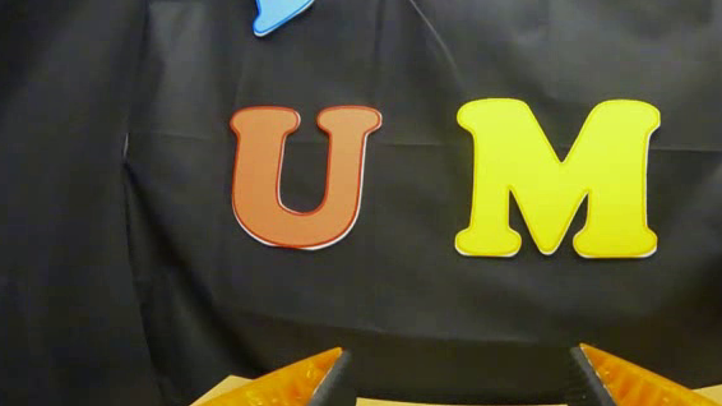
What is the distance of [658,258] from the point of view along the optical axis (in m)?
0.552

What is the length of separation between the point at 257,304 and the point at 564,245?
1.893ft

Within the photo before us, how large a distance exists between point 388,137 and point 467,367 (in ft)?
1.578

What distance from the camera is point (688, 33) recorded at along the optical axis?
0.492 meters

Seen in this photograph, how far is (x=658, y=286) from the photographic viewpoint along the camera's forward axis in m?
0.554

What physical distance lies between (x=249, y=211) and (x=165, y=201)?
20.9cm

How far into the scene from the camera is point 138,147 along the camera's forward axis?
2.641 ft

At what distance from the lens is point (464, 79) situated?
632mm

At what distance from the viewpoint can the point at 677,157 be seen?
52.8cm

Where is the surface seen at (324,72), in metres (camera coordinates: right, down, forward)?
(-0.075, -0.262, 0.704)

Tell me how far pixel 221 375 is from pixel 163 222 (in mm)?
388

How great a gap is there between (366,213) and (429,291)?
181mm

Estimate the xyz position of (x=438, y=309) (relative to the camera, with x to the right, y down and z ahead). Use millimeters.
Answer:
(123, 207, 666)

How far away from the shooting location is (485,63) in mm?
618

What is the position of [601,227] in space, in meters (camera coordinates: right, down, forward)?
(0.384, 0.051, 0.576)

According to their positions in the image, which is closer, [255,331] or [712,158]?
[712,158]

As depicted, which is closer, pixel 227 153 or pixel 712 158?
pixel 712 158

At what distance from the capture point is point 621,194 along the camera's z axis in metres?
0.561

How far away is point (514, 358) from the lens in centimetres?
63.8

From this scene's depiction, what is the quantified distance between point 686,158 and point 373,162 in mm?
545
